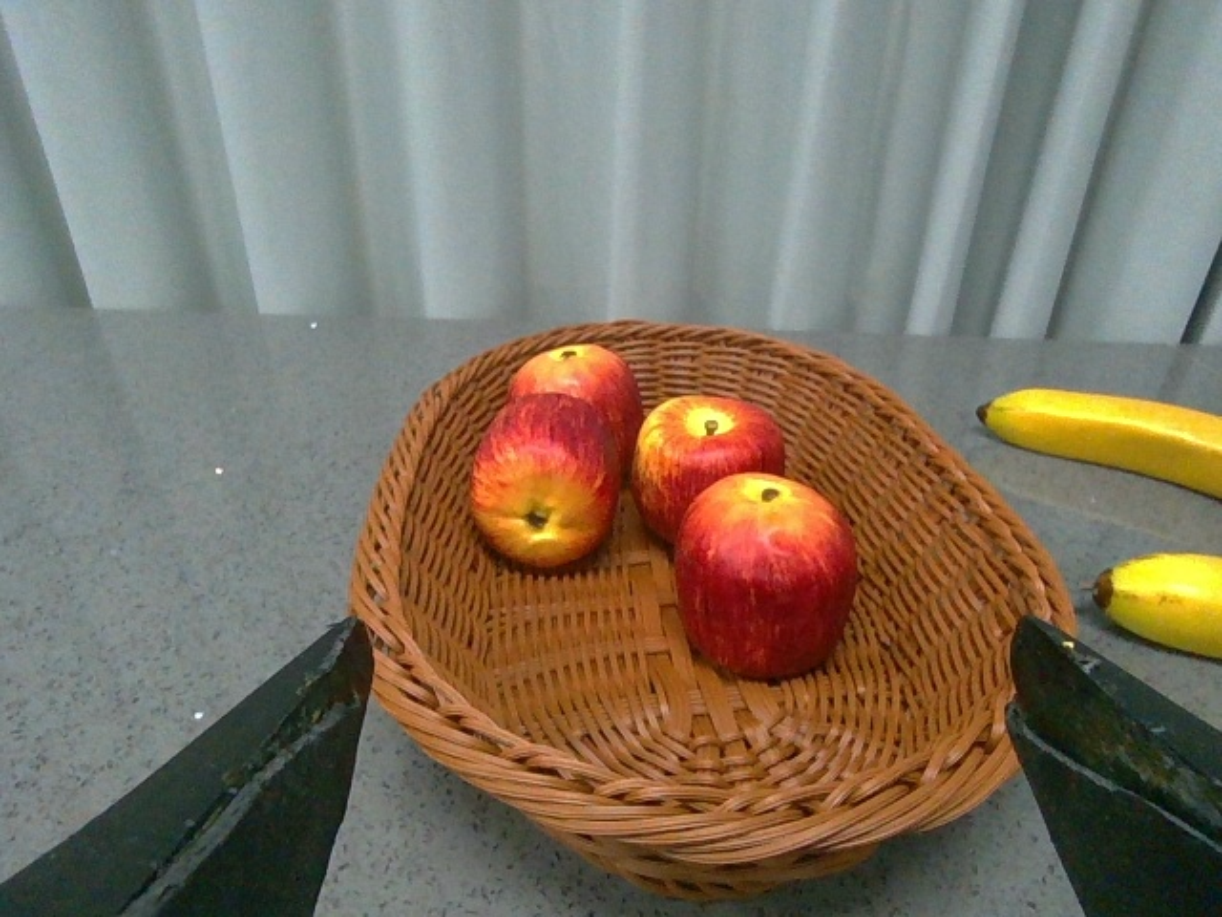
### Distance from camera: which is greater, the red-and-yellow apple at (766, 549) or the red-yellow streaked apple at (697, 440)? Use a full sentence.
As for the red-and-yellow apple at (766, 549) and the red-yellow streaked apple at (697, 440), the farther away is the red-yellow streaked apple.

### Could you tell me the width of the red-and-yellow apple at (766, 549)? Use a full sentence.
The true width of the red-and-yellow apple at (766, 549) is 6.4 cm.

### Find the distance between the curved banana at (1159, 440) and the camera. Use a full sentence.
Looking through the camera, the curved banana at (1159, 440) is about 43.6 cm away.

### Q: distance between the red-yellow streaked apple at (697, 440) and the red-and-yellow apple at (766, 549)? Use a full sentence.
The actual distance between the red-yellow streaked apple at (697, 440) and the red-and-yellow apple at (766, 549) is close to 8.3 cm.

